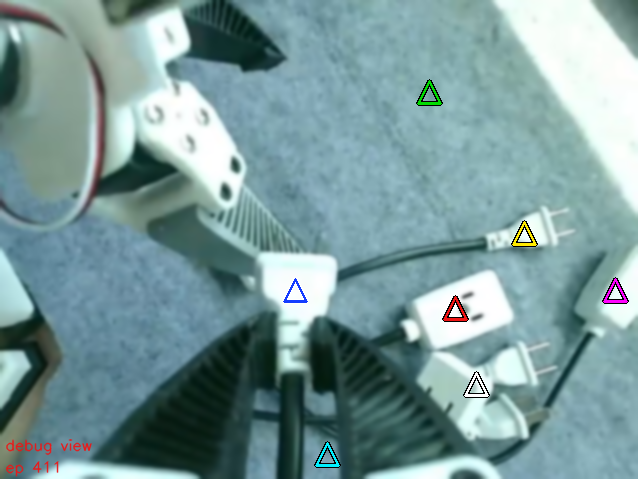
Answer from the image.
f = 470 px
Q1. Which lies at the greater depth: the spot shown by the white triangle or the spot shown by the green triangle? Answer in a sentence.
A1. That would be the spot shown by the green triangle.

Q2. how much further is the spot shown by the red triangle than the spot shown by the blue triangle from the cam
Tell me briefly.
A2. 11 cm, approximately.

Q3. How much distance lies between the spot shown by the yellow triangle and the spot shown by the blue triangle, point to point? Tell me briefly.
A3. About 19 cm.

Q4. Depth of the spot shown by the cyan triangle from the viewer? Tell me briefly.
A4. Roughly 24 cm.

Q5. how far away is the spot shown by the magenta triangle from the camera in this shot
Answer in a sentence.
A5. The depth is 25 cm.

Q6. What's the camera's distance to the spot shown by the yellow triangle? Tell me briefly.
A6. Around 27 cm.

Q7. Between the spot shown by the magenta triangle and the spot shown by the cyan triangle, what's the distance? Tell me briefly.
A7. Around 18 cm.

